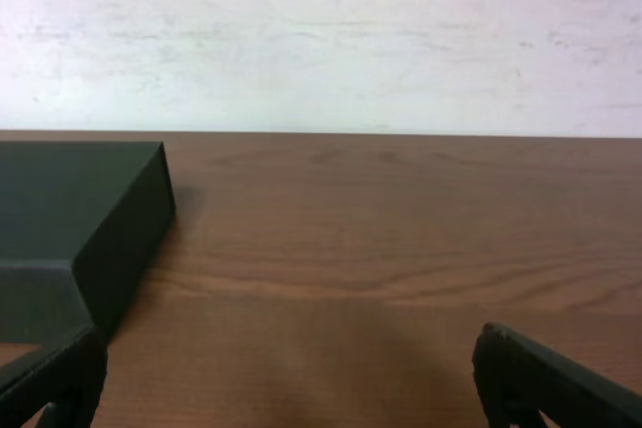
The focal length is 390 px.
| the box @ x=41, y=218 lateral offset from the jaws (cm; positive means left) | +17.3 |
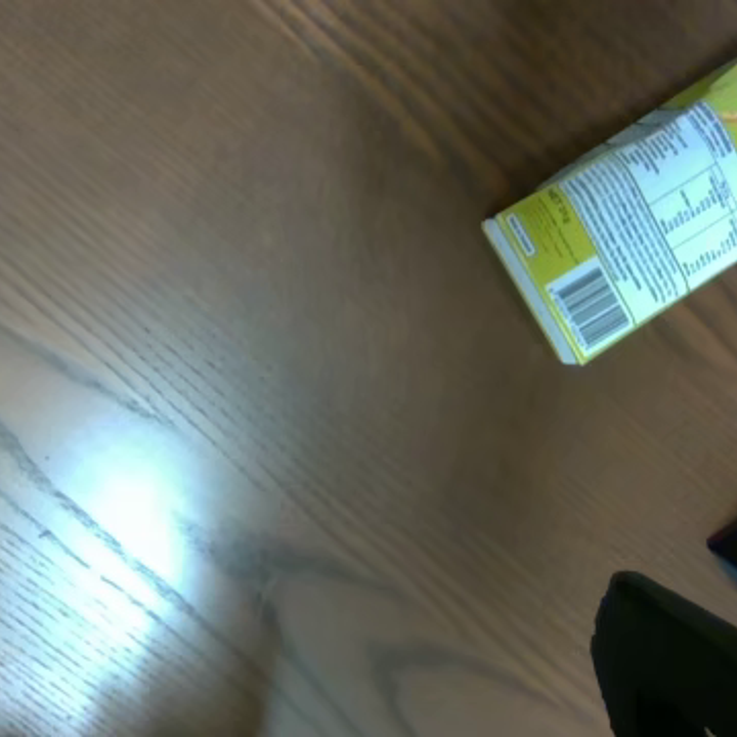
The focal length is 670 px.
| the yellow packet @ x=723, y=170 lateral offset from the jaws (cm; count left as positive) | -19.1 |
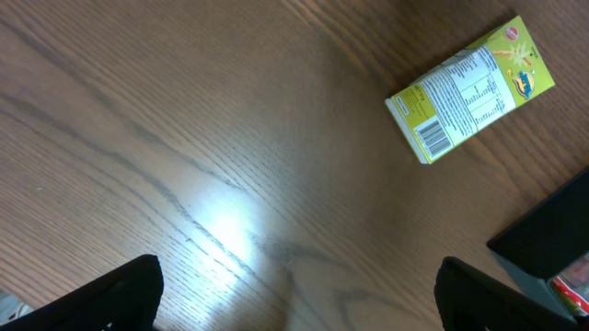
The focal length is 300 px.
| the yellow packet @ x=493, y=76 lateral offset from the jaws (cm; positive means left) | -19.1 |
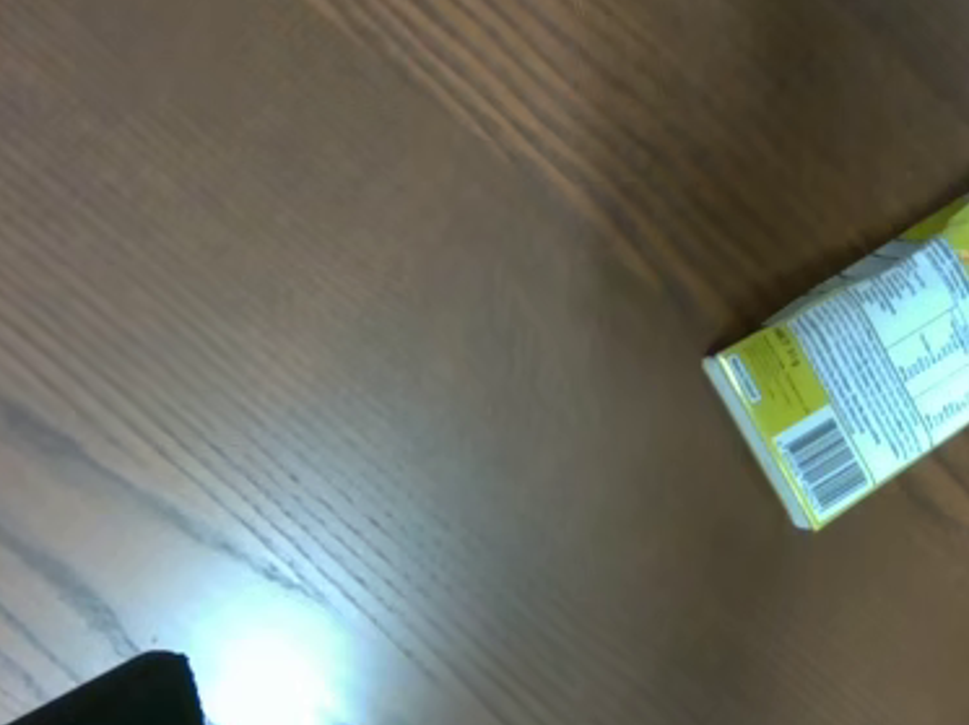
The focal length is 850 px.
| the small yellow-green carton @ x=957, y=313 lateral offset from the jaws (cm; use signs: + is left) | -14.7 |
